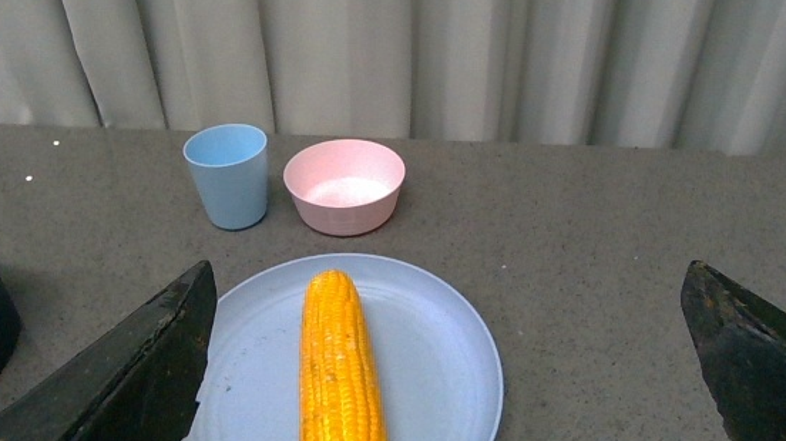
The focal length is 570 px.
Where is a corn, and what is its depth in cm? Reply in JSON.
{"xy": [343, 433], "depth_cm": 32.0}
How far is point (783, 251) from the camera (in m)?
0.529
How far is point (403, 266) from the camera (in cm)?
46.8
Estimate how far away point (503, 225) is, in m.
0.563
